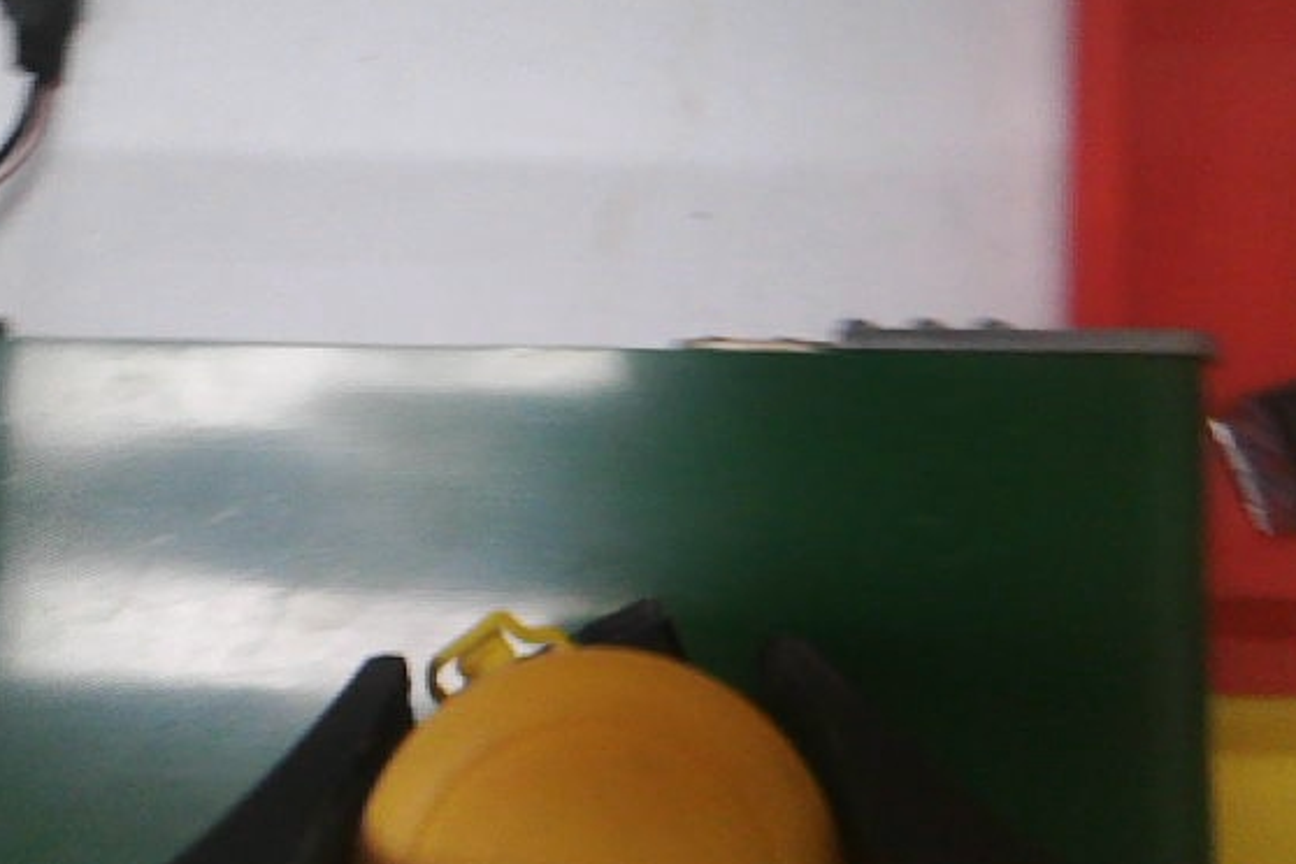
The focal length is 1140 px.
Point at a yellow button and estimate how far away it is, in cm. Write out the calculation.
Location: (595, 848)
Endpoints: (363, 827), (832, 827)
Size in pixels = 832 − 363 = 469 px
Real size ≈ 3.6 cm
Distance from the camera = focal length × real size ÷ size in pixels = 1140 × 3.6 ÷ 469 = 8.8 cm
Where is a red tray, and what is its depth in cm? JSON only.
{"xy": [1199, 128], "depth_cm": 32.1}
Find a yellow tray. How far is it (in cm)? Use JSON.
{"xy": [1269, 828], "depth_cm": 28.3}
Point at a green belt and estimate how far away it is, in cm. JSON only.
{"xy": [540, 500], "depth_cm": 23.6}
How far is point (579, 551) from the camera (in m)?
0.234
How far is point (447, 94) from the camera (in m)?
0.333
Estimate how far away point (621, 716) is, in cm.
8.8
